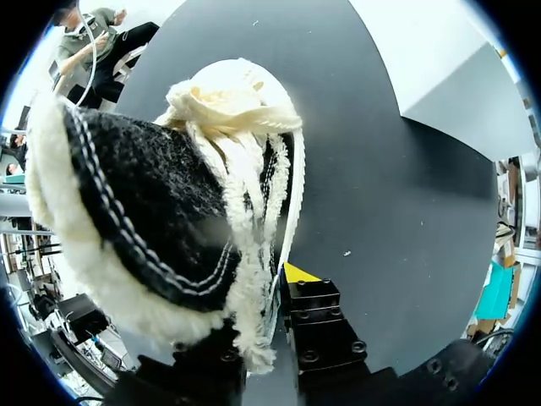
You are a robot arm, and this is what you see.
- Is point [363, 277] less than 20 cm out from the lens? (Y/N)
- Y.
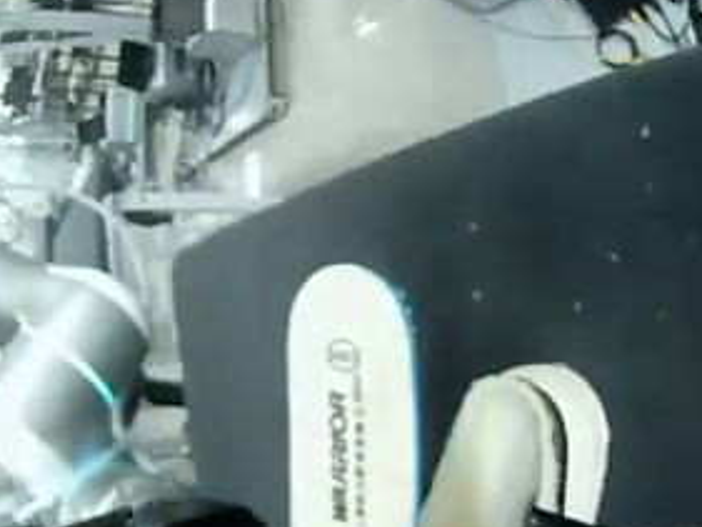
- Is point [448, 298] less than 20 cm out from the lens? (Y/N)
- N.
